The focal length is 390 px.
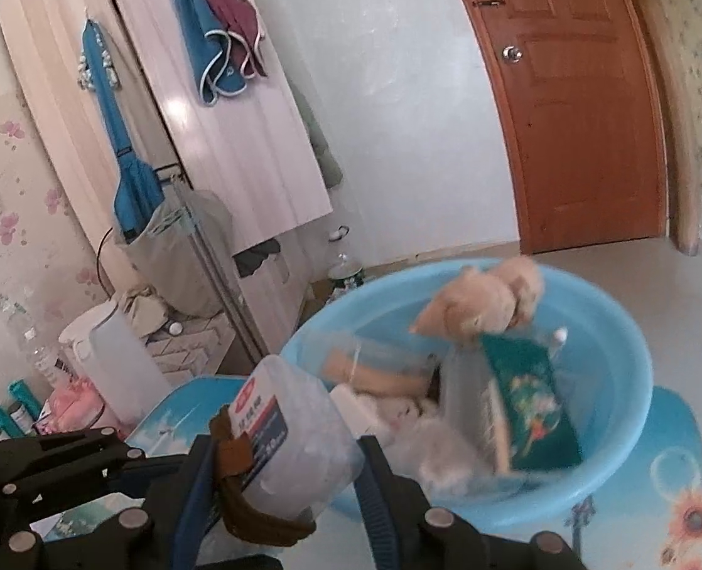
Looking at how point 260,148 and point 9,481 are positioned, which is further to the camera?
point 260,148

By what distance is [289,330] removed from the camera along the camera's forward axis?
1360 millimetres

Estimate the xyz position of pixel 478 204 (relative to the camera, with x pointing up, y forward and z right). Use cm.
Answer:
(35.6, 158.6, 55.4)

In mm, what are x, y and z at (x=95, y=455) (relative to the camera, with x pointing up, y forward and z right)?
(-74, 132, -113)

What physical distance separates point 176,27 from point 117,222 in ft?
1.722

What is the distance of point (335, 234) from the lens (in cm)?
160.9

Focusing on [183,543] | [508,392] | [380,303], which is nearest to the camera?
[183,543]

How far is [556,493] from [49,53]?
130.2 cm

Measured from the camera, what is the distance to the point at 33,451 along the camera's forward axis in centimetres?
12.3

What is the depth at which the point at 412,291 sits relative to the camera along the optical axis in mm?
343

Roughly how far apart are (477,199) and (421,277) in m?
1.372

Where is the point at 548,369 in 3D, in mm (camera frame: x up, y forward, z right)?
(-46, 212, 124)

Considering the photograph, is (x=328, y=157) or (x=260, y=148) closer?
(x=260, y=148)

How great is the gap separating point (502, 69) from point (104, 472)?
1.682m

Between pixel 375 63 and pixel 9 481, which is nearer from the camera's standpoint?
pixel 9 481

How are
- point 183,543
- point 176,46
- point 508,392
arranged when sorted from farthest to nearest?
1. point 176,46
2. point 508,392
3. point 183,543

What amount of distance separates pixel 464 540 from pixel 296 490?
5.0 centimetres

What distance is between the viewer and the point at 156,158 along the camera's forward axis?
0.812m

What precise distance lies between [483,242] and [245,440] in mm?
1697

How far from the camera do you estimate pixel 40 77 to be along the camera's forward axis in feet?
2.346

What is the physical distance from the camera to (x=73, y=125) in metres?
0.800

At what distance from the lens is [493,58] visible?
4.191 ft

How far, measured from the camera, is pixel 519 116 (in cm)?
138.1
